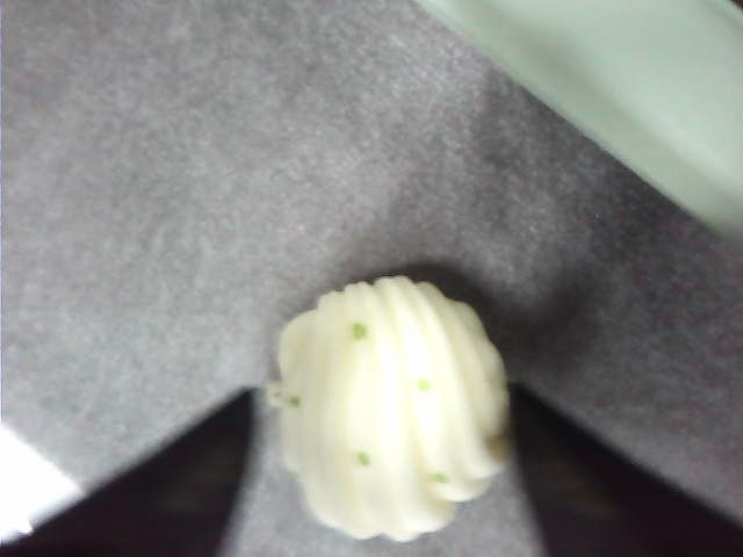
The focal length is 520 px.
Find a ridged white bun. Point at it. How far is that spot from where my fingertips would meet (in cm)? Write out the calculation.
Where the fingertips would meet: pixel (385, 402), depth: about 12.3 cm
Ridged white bun: pixel (390, 397), depth: about 10.1 cm
Ahead = object depth - fingertip depth = 10.1 - 12.3 = -2.2 cm
Right of the fingertips: about 0.1 cm
Down from the fingertips: about -0.6 cm
Straight-line distance = sqrt(ahead^2 + right^2 + down^2) = sqrt((-2.2)^2 + 0.1^2 + (-0.6)^2) = 2.3 cm
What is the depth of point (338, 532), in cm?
13.8
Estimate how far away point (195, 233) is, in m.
0.13
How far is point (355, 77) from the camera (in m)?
0.12
